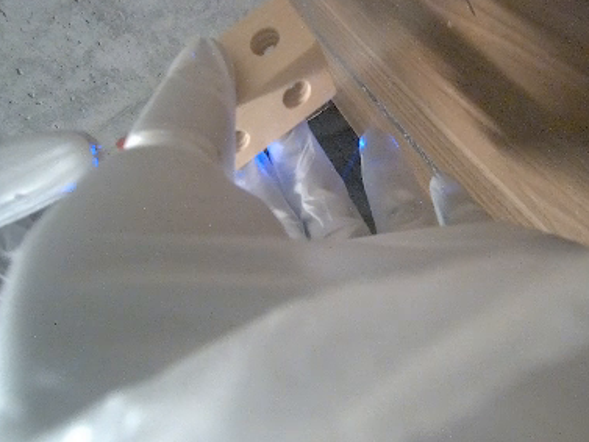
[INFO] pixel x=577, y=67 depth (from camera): 112mm
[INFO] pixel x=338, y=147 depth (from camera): 770mm
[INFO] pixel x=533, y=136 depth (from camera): 157mm
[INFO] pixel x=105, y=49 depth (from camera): 677mm
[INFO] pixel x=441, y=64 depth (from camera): 209mm
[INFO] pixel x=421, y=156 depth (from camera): 360mm
